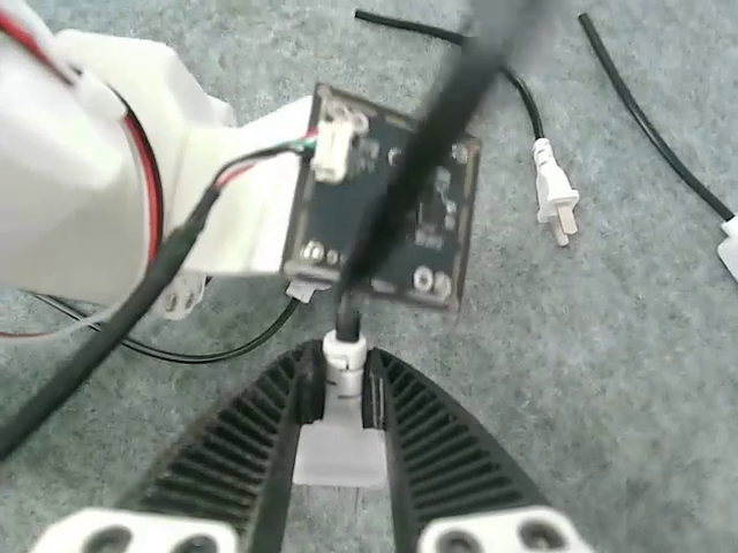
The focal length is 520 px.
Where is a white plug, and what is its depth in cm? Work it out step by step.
Pixel: (557, 198)
Edge pixels: (555, 159), (561, 245)
Apparent size = √((561 − 555)² + (245 − 159)²) = 86 px
Actual size ≈ 4.0 cm
Depth = focal length × actual size / apparent size = 520 × 4.0 / 86 = 24.2 cm
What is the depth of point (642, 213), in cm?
25.7
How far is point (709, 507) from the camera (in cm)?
22.8
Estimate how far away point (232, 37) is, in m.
0.254
